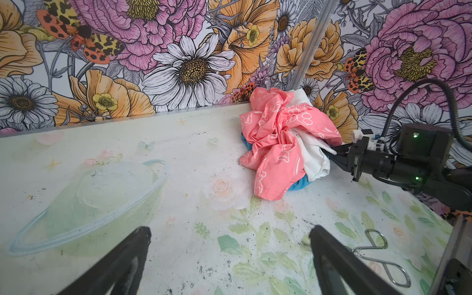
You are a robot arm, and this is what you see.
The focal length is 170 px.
How much more forward travel do the fingers need to be level with the turquoise cloth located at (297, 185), in cm? A rough figure will do.
=> Something like 29cm.
The gripper needs to line up with the turquoise cloth; what side-to-side move does that take, in cm? A rough figure will do.
=> 19cm right, more or less.
